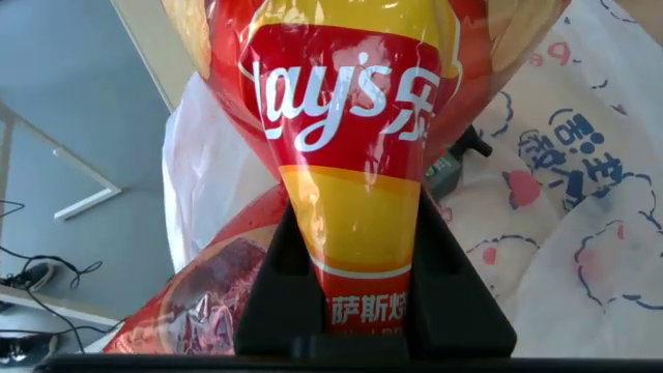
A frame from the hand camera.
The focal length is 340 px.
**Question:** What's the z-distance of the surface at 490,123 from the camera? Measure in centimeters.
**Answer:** 25.7

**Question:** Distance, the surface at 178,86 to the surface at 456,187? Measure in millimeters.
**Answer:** 269

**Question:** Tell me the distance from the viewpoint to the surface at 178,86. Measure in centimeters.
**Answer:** 32.5

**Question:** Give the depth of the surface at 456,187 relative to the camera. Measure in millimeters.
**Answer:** 231

